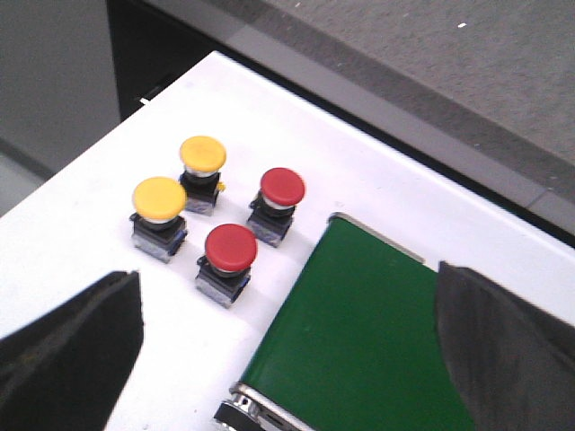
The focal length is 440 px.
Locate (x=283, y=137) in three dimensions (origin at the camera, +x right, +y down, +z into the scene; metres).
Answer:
(-0.005, -0.064, 0.489)

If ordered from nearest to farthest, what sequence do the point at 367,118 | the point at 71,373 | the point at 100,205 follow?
the point at 71,373 → the point at 100,205 → the point at 367,118

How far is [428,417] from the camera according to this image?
284mm

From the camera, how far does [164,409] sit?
0.309 m

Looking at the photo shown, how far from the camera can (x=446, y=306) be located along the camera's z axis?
10.2 cm

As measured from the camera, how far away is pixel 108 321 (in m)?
0.086

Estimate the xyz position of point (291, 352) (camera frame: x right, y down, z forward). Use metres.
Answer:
(0.002, 0.102, 0.286)

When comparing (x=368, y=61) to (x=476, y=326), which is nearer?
(x=476, y=326)

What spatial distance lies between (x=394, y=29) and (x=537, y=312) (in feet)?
1.446

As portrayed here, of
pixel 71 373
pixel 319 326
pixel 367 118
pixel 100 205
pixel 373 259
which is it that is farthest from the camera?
pixel 367 118

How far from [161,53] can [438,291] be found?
0.586m

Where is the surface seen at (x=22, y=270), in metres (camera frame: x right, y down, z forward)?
(-0.204, 0.058, 0.341)

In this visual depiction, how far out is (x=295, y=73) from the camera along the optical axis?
52.8 centimetres

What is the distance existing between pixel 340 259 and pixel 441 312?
9.09 inches

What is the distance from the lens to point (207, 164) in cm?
35.0

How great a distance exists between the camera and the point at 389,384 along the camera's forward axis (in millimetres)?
290

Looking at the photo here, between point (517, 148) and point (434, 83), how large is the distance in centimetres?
10.5

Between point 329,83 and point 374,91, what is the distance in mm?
56

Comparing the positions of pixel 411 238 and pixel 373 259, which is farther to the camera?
pixel 411 238

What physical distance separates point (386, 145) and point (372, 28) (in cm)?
13.2

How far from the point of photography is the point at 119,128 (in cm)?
44.5

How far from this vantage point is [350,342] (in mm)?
300
